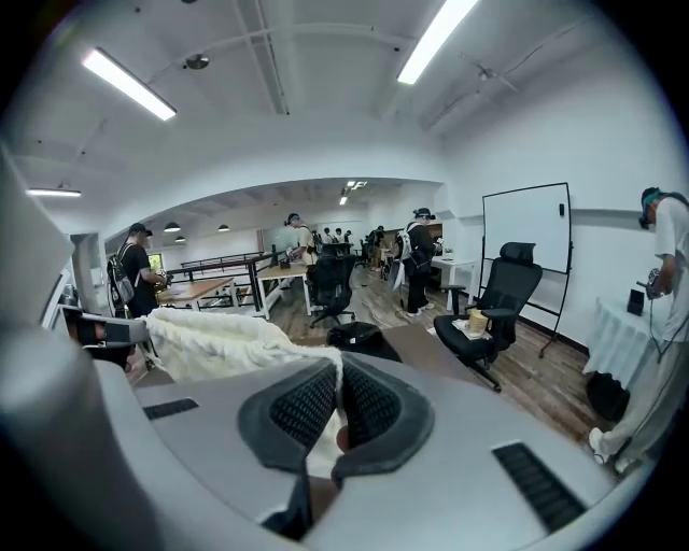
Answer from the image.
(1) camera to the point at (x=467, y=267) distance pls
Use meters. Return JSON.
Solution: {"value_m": 2.39}
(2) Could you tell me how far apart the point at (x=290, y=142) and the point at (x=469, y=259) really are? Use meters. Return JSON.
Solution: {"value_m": 3.47}
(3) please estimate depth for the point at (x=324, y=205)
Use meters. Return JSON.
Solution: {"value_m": 4.89}
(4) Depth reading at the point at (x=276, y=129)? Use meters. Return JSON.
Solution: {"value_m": 1.96}
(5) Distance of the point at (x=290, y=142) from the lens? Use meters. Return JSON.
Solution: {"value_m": 2.05}
